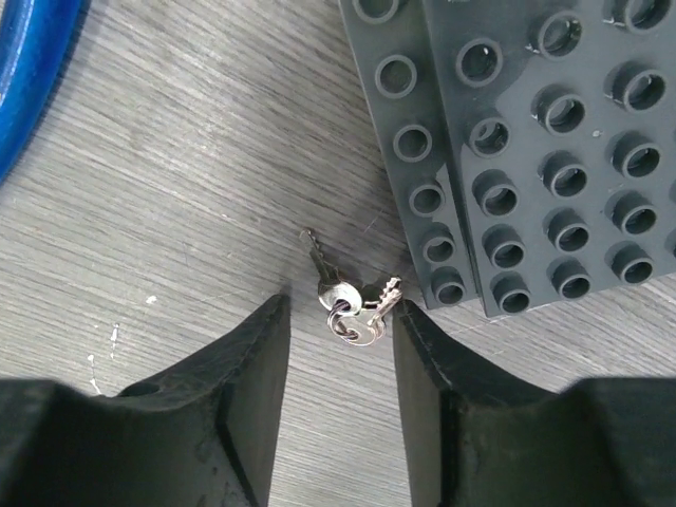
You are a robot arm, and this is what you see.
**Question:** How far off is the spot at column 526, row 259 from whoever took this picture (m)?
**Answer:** Roughly 0.121 meters.

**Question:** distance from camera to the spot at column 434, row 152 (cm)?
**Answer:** Roughly 11.3 centimeters.

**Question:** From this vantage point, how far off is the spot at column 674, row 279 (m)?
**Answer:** Roughly 0.149 meters.

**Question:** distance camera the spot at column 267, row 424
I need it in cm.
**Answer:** Roughly 10.7 centimeters.

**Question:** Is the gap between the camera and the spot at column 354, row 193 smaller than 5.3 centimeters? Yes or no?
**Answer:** No.

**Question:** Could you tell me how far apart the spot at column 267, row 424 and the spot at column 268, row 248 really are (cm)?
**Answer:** Roughly 5.4 centimeters.

